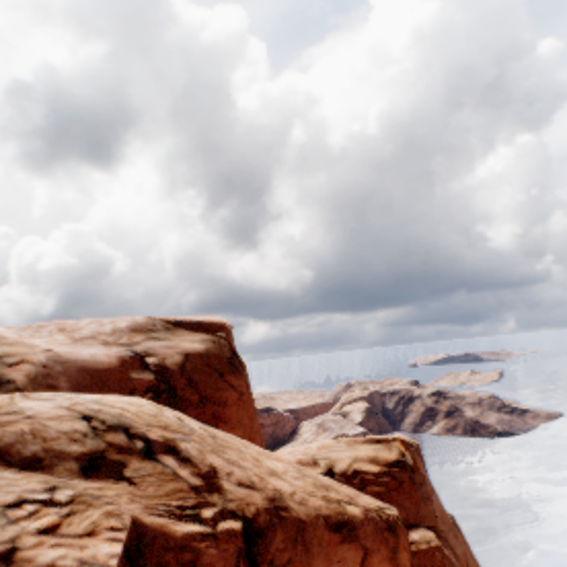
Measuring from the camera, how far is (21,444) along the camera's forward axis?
13369mm

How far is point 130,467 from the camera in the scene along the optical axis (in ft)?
45.9

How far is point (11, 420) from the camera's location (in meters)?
13.9

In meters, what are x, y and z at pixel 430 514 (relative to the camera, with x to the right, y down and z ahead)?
(9.03, 14.26, 38.16)

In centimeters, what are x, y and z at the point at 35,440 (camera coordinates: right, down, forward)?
(-521, 336, 1359)

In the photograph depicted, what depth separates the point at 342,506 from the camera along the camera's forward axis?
17665mm

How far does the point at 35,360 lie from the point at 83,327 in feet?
16.6

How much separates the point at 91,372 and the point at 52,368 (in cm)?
126

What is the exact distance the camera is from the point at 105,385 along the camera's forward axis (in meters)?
20.2

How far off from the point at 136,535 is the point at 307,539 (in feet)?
17.7

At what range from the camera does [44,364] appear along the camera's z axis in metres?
19.3

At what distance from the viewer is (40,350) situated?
785 inches

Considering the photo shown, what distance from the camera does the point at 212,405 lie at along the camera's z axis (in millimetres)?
23004

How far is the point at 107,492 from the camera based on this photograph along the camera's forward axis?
12.9 meters

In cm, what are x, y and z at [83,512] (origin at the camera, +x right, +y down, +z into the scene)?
(-374, 427, 1168)

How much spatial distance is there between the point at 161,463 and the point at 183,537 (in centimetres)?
262
